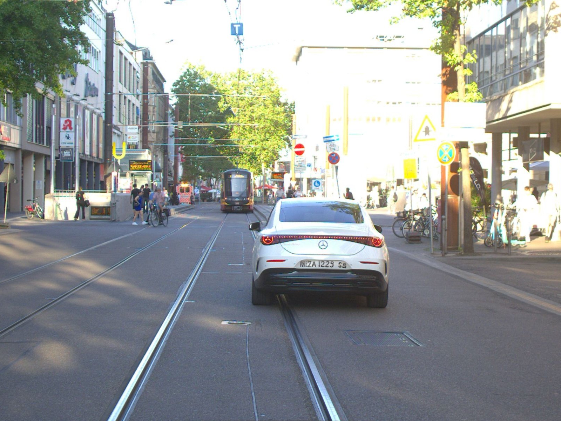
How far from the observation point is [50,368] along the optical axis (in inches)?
406

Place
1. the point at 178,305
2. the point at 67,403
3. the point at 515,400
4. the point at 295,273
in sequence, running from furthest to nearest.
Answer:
the point at 178,305 → the point at 295,273 → the point at 515,400 → the point at 67,403

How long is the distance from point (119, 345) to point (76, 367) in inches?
60.6

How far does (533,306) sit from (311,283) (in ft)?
13.9

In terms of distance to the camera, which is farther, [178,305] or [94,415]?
[178,305]

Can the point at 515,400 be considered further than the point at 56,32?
No

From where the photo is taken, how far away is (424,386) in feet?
31.8

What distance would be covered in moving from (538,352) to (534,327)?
8.11 ft

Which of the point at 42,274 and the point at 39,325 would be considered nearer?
the point at 39,325

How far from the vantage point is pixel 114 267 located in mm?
24411

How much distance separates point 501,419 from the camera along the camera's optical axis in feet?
27.5

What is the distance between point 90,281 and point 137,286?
4.31ft

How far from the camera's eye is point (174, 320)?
14380 millimetres

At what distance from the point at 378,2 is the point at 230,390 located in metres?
21.7

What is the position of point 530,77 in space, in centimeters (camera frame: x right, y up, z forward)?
(782, 414, 3767)

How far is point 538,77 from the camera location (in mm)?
37648

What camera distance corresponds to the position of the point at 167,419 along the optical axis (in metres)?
8.06

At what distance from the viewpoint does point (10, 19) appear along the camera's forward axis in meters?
38.2

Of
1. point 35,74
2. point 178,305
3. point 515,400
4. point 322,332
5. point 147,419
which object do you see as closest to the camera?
point 147,419

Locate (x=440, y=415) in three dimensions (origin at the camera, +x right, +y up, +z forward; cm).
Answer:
(112, -142, 839)

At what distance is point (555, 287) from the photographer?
20.9 meters

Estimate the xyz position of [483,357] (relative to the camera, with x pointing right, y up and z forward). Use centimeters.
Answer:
(194, -140, 1153)

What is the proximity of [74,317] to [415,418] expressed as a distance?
716cm
